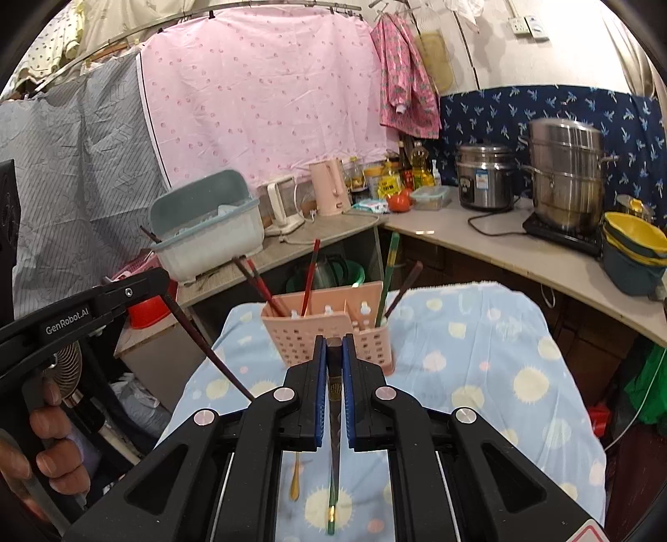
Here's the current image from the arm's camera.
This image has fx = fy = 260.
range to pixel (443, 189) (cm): 101.6
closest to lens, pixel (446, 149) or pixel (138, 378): pixel (138, 378)
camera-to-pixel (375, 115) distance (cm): 118.9
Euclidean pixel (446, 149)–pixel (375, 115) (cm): 43.2
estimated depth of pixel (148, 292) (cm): 13.9
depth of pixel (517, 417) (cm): 25.9
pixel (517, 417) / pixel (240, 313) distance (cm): 66.4
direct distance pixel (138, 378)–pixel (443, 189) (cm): 148.3
